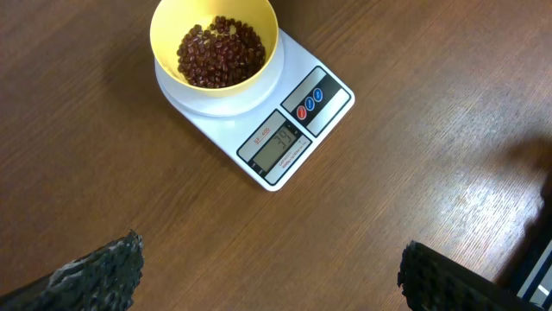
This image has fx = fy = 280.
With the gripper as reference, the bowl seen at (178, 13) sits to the left.
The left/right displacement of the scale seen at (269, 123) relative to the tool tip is 7 mm left.
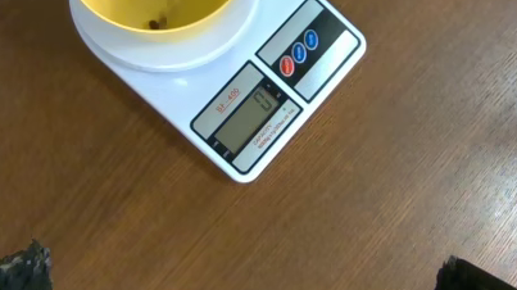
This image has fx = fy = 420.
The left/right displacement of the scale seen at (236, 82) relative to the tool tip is 9 mm left.
